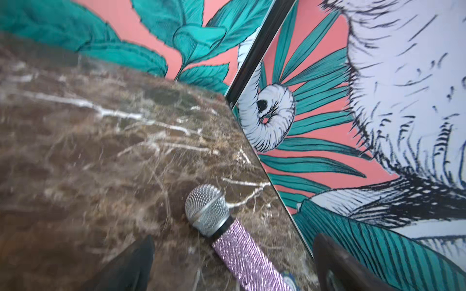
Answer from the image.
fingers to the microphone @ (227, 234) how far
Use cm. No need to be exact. 10 cm.
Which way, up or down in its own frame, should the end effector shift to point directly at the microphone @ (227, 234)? Down.
